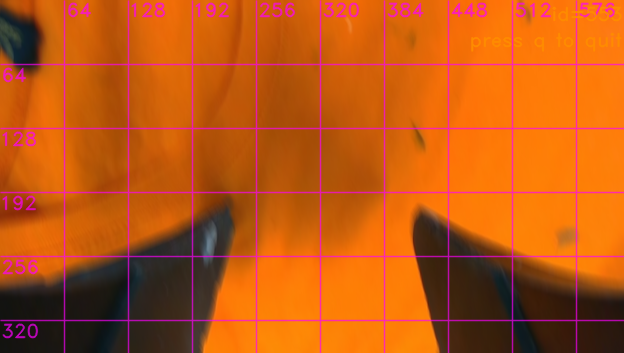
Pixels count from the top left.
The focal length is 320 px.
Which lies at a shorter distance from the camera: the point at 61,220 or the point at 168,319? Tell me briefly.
the point at 168,319
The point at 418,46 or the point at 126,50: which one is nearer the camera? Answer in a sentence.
That's the point at 126,50.
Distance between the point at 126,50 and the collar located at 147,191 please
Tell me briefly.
Looks like 57mm.
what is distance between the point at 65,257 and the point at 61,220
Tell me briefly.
Just about 17mm.
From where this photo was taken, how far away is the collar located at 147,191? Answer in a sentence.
It's about 137mm away.
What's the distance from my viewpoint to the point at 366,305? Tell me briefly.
Depth: 190mm.
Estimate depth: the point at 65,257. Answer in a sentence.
The point at 65,257 sits about 134mm away.
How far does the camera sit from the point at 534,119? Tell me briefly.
About 180mm.
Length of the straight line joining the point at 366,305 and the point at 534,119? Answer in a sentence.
It comes to 145mm.
